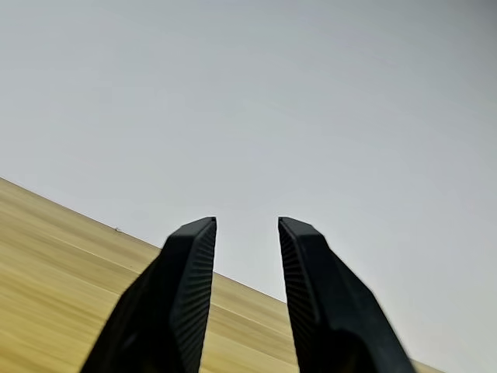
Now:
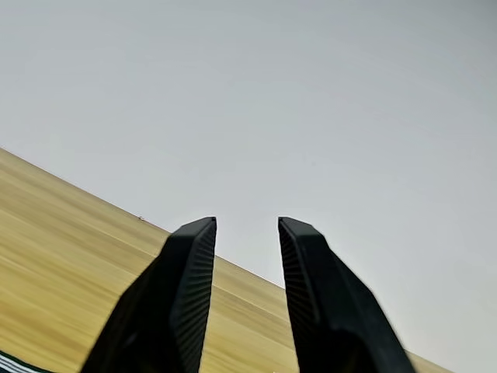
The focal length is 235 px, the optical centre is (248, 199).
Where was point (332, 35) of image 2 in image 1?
[303, 45]
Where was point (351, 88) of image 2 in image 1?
[323, 96]
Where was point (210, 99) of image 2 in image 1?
[185, 107]
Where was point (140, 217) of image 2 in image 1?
[116, 229]
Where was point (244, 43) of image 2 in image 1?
[217, 52]
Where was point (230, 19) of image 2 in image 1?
[203, 29]
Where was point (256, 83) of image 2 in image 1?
[231, 92]
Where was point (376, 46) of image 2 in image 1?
[345, 56]
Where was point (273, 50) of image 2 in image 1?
[247, 60]
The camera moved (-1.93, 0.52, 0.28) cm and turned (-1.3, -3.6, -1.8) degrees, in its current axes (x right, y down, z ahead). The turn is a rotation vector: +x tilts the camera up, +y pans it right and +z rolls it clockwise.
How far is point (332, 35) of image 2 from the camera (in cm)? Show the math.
In image 1: (303, 45)
Lens distortion: small
Without the rotation = (303, 45) rotated by (1.3, 3.6, 1.8) degrees = (325, 37)
Parallax in x = 325 - 332 = -7 px, too small to triangulate
Depth by eye: about 66.9 cm
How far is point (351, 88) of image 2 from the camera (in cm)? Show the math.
In image 1: (323, 96)
Lens distortion: small
Without the rotation = (323, 96) rotated by (1.3, 3.6, 1.8) degrees = (344, 90)
Parallax in x = 344 - 351 = -7 px, too small to triangulate
Depth by eye: about 67.4 cm
